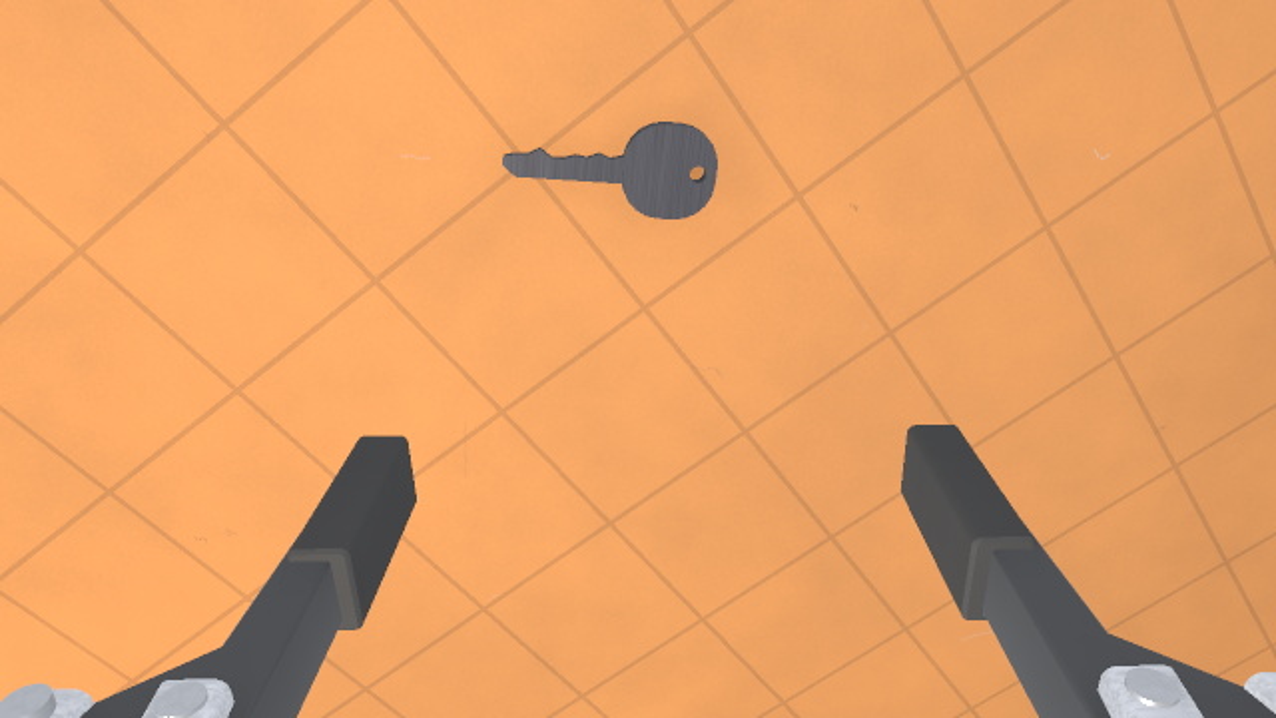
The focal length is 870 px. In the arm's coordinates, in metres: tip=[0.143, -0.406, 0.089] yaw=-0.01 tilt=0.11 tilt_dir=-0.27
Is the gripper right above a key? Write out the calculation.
Key: pixel (638, 170)
Spot straight below the gripper: (611, 260)
Offset right in the image ≈ 0.007 m
Offset up in the image ≈ 0.024 m
Image right, in the arm's axes = (cos(yaw), sin(yaw)) = (cos(-0.01), sin(-0.01)) = (1.000, -0.010)
Image up, in the arm's axes = (-sin(yaw), cos(yaw)) = (0.010, 1.000)
Move = offset right × image right + offset up × image up = 0.007 × (1.000, -0.010) + 0.024 × (0.010, 1.000) = (0.007, 0.024) m
Goal = tip + move = (0.143, -0.406) + (0.007, 0.024) = (0.150, -0.382) m
Distance to move = √(0.007² + 0.024²) = 0.025 m
Lined up (within 0.02 m)? 0.025 ≥ 0.02, so no
